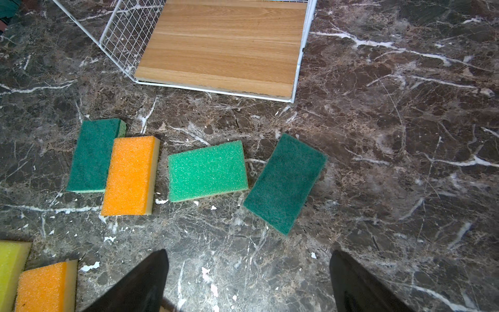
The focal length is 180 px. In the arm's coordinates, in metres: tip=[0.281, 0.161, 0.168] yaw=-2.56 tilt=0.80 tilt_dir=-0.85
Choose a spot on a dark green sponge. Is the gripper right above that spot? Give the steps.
Dark green sponge: at (276, 198)
Where the gripper would land: (262, 238)
Offset right in the picture ~ 0.022 m
Offset up in the picture ~ 0.048 m
Picture right, in the arm's axes = (cos(yaw), sin(yaw)) = (cos(-2.56), sin(-2.56)) = (-0.836, -0.549)
Picture up, in the arm's axes = (-sin(yaw), cos(yaw)) = (0.549, -0.836)
Move = offset right * picture right + offset up * picture up = 0.022 * (-0.836, -0.549) + 0.048 * (0.549, -0.836) = (0.008, -0.052) m
Goal = tip + move = (0.281, 0.161) + (0.008, -0.052) = (0.289, 0.109) m
Distance to move = sqrt(0.008**2 + (-0.052)**2) = 0.053 m
Lined up (within 0.02 m)? 0.053 >= 0.02, so no
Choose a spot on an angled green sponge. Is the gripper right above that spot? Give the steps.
Angled green sponge: at (99, 132)
Where the gripper would land: (262, 238)
Offset right in the picture ~ -0.270 m
Offset up in the picture ~ 0.159 m
Picture right, in the arm's axes = (cos(yaw), sin(yaw)) = (cos(-2.56), sin(-2.56)) = (-0.836, -0.549)
Picture up, in the arm's axes = (-sin(yaw), cos(yaw)) = (0.549, -0.836)
Move = offset right * picture right + offset up * picture up = -0.270 * (-0.836, -0.549) + 0.159 * (0.549, -0.836) = (0.313, 0.015) m
Goal = tip + move = (0.281, 0.161) + (0.313, 0.015) = (0.594, 0.176) m
Distance to move = sqrt(0.313**2 + 0.015**2) = 0.313 m
Lined up (within 0.02 m)? 0.313 >= 0.02, so no
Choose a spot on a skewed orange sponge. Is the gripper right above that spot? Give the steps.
Skewed orange sponge: at (129, 193)
Where the gripper would land: (262, 238)
Offset right in the picture ~ -0.198 m
Offset up in the picture ~ 0.061 m
Picture right, in the arm's axes = (cos(yaw), sin(yaw)) = (cos(-2.56), sin(-2.56)) = (-0.836, -0.549)
Picture up, in the arm's axes = (-sin(yaw), cos(yaw)) = (0.549, -0.836)
Move = offset right * picture right + offset up * picture up = -0.198 * (-0.836, -0.549) + 0.061 * (0.549, -0.836) = (0.199, 0.058) m
Goal = tip + move = (0.281, 0.161) + (0.199, 0.058) = (0.480, 0.219) m
Distance to move = sqrt(0.199**2 + 0.058**2) = 0.207 m
Lined up (within 0.02 m)? 0.207 >= 0.02, so no
